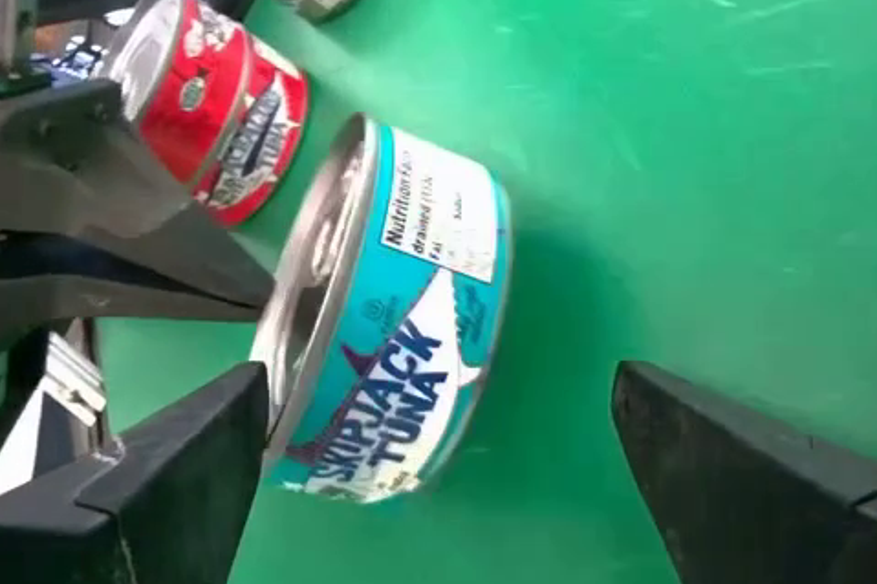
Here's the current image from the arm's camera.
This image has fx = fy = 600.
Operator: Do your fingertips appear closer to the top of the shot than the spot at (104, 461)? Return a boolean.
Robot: true
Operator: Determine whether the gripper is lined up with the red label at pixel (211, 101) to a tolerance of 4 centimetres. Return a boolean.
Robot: false
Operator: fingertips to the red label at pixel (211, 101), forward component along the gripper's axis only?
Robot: ~5.4 inches
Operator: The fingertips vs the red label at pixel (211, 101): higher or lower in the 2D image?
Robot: lower
